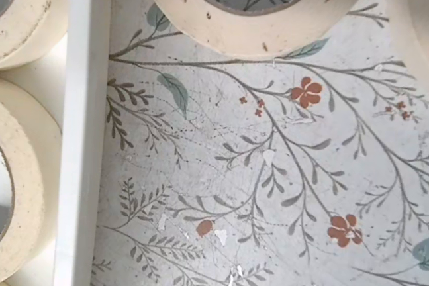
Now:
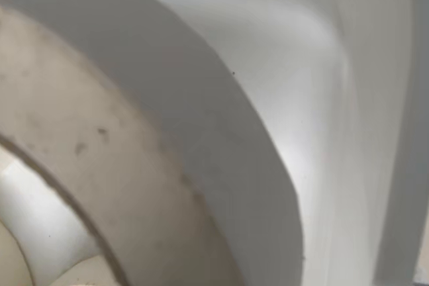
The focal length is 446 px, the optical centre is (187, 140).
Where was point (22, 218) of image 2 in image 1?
out of view
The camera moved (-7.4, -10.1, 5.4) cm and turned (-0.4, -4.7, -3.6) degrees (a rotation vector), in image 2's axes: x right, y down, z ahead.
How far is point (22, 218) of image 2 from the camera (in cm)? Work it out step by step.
Same point in image 1: out of view, so can't triangulate
Depth ≈ 24.6 cm
